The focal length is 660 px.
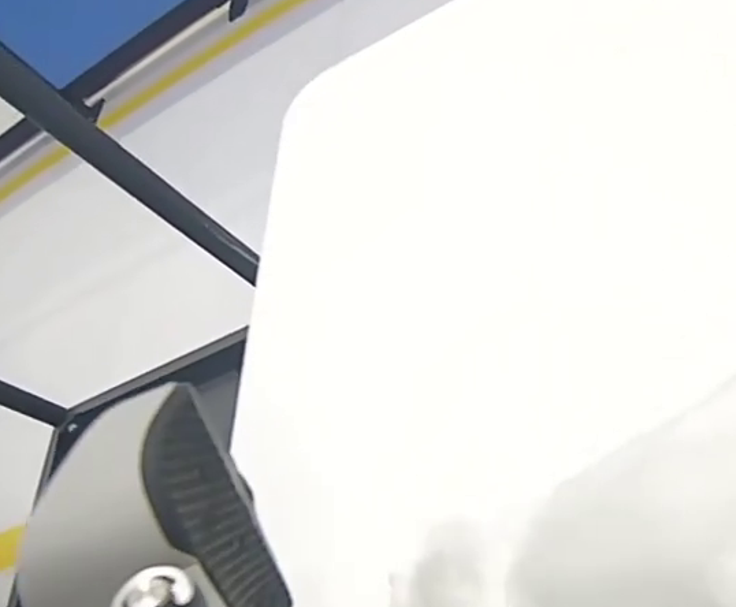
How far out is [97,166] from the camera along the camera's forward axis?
0.54 m

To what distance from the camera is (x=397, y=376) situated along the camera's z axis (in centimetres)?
26.0

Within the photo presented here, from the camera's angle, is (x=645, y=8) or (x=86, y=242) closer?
(x=645, y=8)

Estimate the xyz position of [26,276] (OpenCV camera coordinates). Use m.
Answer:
(-1.016, -0.069, 2.250)

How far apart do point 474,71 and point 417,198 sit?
0.08m

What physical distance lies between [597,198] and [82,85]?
2.74 m

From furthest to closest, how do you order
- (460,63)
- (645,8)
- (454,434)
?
1. (460,63)
2. (645,8)
3. (454,434)

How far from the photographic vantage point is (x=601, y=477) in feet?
0.60

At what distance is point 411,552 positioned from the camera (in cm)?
21.2

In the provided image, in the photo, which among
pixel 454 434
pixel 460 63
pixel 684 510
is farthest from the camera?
pixel 460 63

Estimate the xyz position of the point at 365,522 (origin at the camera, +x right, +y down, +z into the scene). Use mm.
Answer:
(-2, 78, 231)

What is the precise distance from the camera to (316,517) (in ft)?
0.81

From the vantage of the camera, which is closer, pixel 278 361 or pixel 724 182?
pixel 724 182

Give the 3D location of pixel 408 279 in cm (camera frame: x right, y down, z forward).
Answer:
(1.7, -1.0, 28.8)

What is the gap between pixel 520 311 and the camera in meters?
0.24

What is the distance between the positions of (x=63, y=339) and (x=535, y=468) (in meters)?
1.88

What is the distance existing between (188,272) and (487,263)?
4.998ft

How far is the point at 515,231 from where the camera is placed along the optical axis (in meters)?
0.26

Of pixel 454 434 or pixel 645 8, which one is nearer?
pixel 454 434

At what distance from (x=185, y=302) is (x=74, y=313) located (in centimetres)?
45.4

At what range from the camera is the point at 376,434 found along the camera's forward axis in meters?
0.25

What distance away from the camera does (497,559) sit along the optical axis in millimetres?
190

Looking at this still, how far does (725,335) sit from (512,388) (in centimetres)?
7.3
